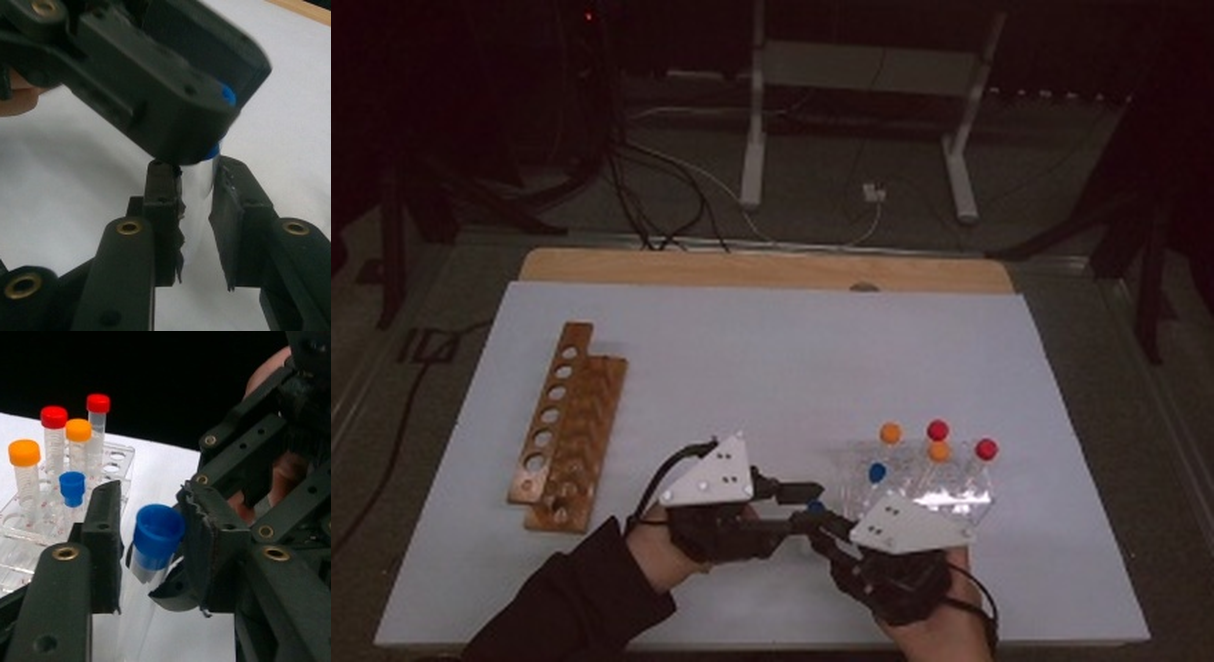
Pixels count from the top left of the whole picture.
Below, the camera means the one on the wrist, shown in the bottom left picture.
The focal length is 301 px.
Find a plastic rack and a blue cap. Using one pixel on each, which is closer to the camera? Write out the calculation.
Plastic rack: pixel (60, 531), depth: about 21.7 cm
Blue cap: pixel (157, 530), depth: about 10.6 cm
Comparison: 10.6 < 21.7
Answer: blue cap
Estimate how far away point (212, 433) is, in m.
0.140
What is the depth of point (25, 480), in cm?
21.7
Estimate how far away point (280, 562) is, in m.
0.064
